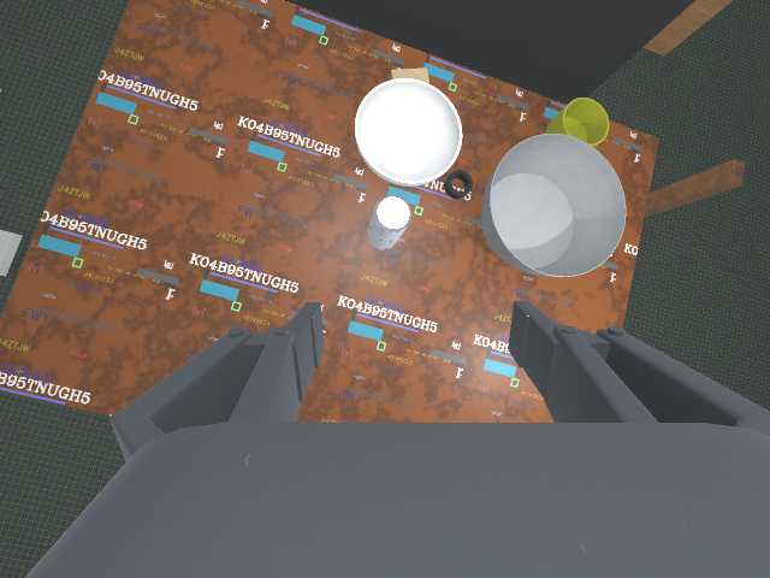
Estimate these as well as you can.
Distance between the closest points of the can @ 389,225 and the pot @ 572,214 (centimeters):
13.2
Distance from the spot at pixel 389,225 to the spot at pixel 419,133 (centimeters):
25.7
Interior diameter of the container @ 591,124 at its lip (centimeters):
8.4
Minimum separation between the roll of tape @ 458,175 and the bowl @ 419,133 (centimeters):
1.5
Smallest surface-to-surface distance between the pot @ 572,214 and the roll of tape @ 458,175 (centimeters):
2.5
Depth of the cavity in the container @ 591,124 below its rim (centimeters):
4.9
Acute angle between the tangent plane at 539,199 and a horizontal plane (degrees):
0
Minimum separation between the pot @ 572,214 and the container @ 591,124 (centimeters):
3.8
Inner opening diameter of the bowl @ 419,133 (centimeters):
17.3
